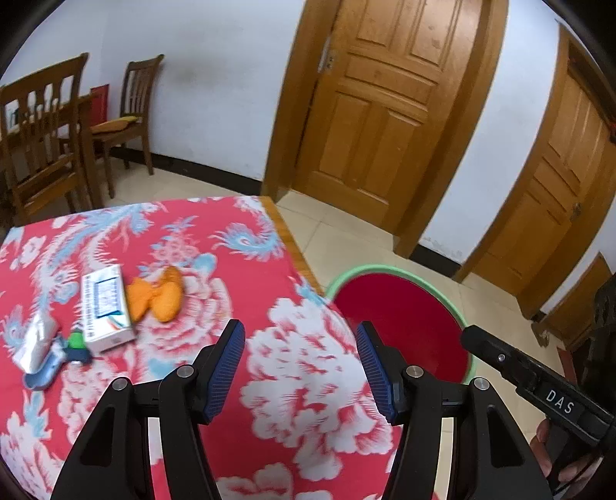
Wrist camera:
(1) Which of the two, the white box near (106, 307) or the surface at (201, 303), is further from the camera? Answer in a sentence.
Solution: Given the white box near (106, 307) and the surface at (201, 303), the farther one from the lens is the surface at (201, 303).
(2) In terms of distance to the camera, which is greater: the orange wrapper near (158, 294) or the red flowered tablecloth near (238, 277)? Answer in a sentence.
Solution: Of the orange wrapper near (158, 294) and the red flowered tablecloth near (238, 277), the more distant from the viewpoint is the red flowered tablecloth.
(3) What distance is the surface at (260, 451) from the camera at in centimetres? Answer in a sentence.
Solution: Seen from the camera, the surface at (260, 451) lies at a depth of 13.9 cm.
